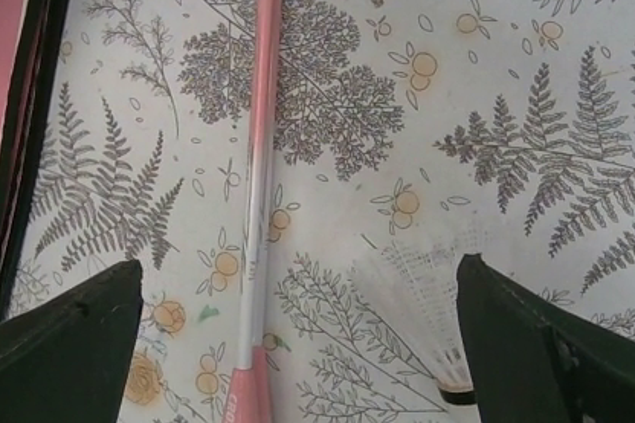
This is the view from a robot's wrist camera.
Measured at the fingertips, my distance to the shuttlecock at (x=423, y=309) is 0.124 metres.
With the gripper as reference, the racket at (x=267, y=54) sits to the left.
Projected onto the approach axis, the distance from the fingertips to the racket at (x=267, y=54) comes to 0.135 metres.
